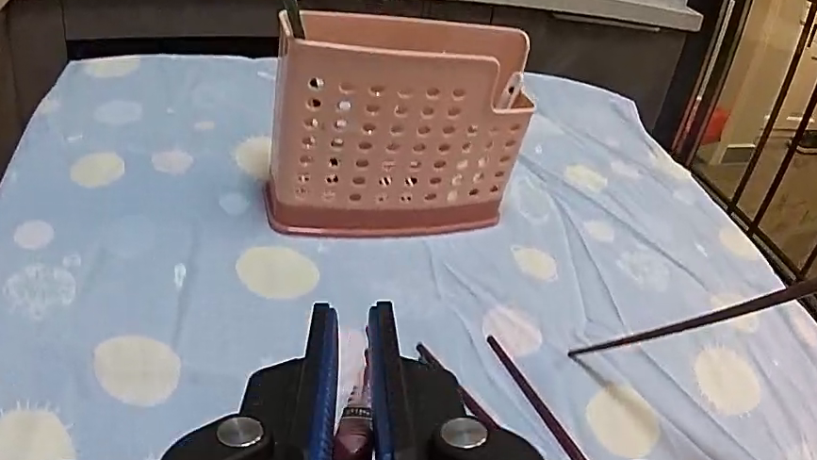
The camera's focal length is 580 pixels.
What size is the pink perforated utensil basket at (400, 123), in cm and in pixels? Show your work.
Physical size: about 15.9 cm
Opposite edges: (393, 235), (409, 18)
Size in the image = sqrt((409 - 393)^2 + (235 - 18)^2) = 218 px
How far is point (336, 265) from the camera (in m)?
0.390
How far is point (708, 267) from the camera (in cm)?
44.2
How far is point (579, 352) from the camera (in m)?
0.346
